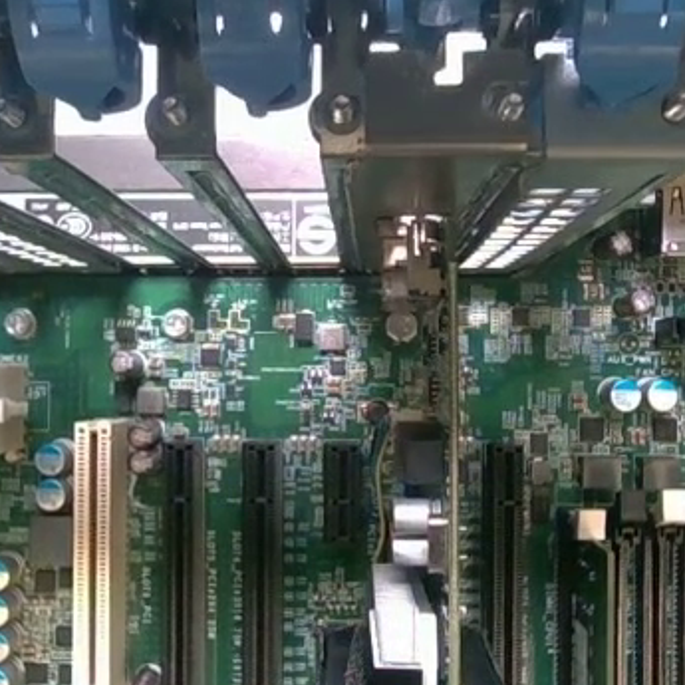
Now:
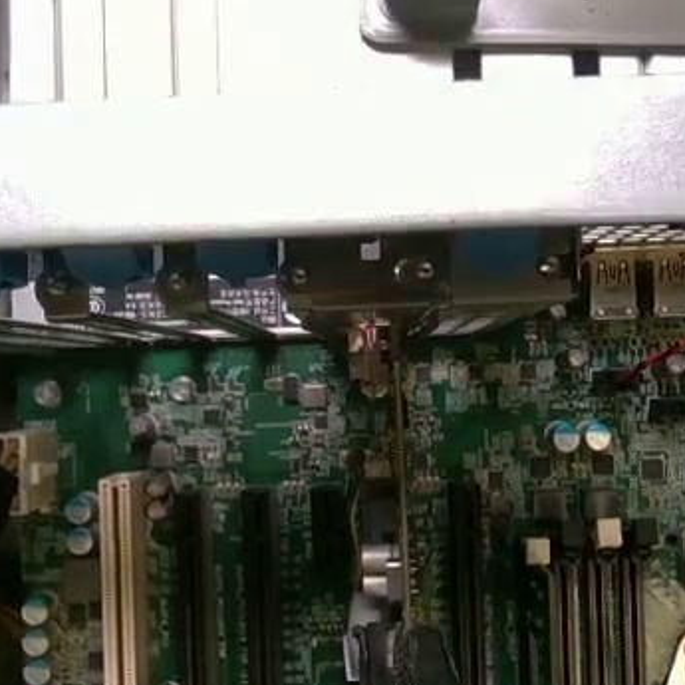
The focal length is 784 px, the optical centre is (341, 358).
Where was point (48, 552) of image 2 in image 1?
[14, 508]
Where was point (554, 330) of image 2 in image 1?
[613, 271]
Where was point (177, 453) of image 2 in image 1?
[169, 398]
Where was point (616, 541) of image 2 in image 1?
[683, 516]
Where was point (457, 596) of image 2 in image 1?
[492, 576]
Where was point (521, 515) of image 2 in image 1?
[567, 485]
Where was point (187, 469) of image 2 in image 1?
[179, 417]
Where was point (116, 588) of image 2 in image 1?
[90, 551]
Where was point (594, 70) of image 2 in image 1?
out of view
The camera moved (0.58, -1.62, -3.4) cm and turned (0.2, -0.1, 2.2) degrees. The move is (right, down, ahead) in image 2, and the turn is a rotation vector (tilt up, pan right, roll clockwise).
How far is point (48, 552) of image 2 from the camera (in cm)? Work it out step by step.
Match in image 1: (14, 508)
Lens distortion: small
Without the rotation = (14, 508) rotated by (-0.2, 0.1, -2.2) degrees = (21, 523)
Shift in y = 523 − 552 = -29 px
Pixels from centre = 523 − 358 = 165 px
Depth = (focal length × move down − pixels from centre × move ahead) ÷ shift = (784 × (-1.62) − 165 × (-3.4)) ÷ (-29) = (-1270.08 − (-561)) ÷ (-29) = -709.08 ÷ (-29) = 24.5 cm
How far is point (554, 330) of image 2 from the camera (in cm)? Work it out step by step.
Match in image 1: (613, 271)
Lens distortion: small
Without the rotation = (613, 271) rotated by (-0.2, 0.1, -2.2) degrees = (611, 263)
Shift in y = 263 − 330 = -67 px
Pixels from centre = 263 − 358 = -95 px
Depth = (focal length × move down − pixels from centre × move ahead) ÷ shift = (784 × (-1.62) − (-95) × (-3.4)) ÷ (-67) = (-1270.08 − 323) ÷ (-67) = -1593.08 ÷ (-67) = 23.8 cm
